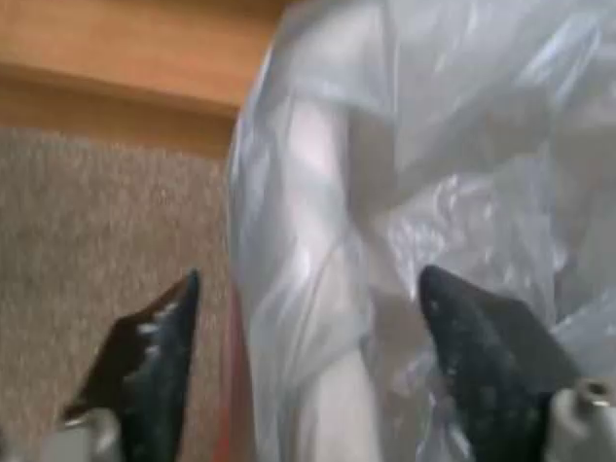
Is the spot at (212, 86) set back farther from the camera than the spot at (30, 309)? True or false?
true
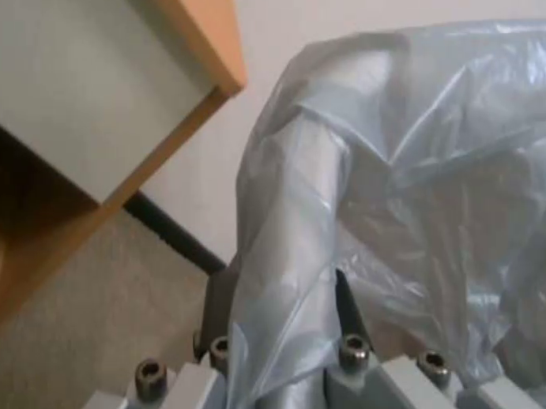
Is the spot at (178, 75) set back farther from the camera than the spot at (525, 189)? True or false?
true
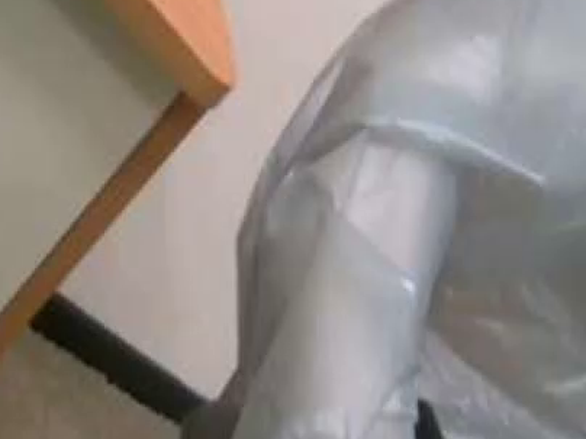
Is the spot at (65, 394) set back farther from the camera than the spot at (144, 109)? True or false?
true
